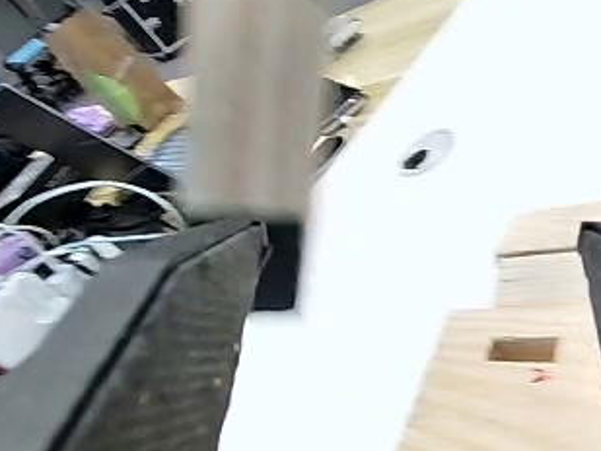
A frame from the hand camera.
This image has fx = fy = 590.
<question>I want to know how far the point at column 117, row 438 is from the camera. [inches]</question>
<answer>2.5in</answer>
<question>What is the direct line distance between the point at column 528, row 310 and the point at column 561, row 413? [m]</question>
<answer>0.064m</answer>
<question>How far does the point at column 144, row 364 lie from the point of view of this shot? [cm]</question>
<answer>6.8cm</answer>
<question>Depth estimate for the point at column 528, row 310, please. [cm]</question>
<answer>28.0cm</answer>
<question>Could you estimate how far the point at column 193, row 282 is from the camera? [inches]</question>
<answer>3.1in</answer>
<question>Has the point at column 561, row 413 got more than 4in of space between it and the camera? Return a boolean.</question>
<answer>True</answer>
